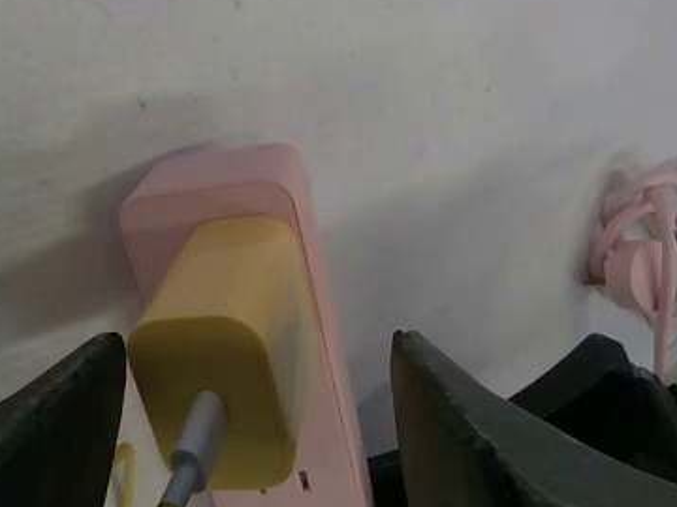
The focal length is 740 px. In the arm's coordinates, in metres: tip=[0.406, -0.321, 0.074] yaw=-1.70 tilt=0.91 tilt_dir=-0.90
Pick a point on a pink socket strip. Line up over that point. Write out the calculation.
Pink socket strip: at (322, 504)
Where the gripper would land: (259, 339)
Offset right in the image ≈ 0.044 m
Offset up in the image ≈ -0.073 m
Image right, in the arm's axes = (cos(yaw), sin(yaw)) = (cos(-1.70), sin(-1.70)) = (-0.129, -0.992)
Image up, in the arm's axes = (-sin(yaw), cos(yaw)) = (0.992, -0.129)
Move = offset right × image right + offset up × image up = 0.044 × (-0.129, -0.992) + (-0.073) × (0.992, -0.129) = (-0.078, -0.034) m
Goal = tip + move = (0.406, -0.321) + (-0.078, -0.034) = (0.328, -0.355) m
Length of the move = √((-0.078)² + (-0.034)²) = 0.085 m
Lined up before moving (within 0.02 m)? 0.085 ≥ 0.02, so no
